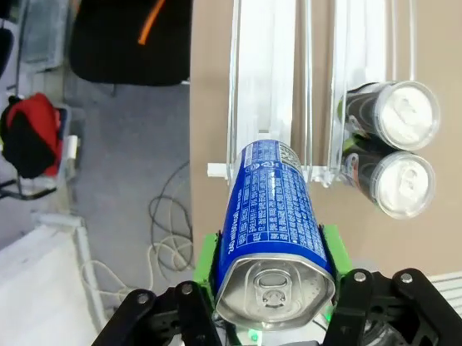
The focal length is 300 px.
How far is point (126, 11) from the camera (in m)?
0.791
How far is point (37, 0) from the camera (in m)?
0.998
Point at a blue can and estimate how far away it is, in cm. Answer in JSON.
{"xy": [274, 279], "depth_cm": 11.5}
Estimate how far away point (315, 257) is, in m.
0.112
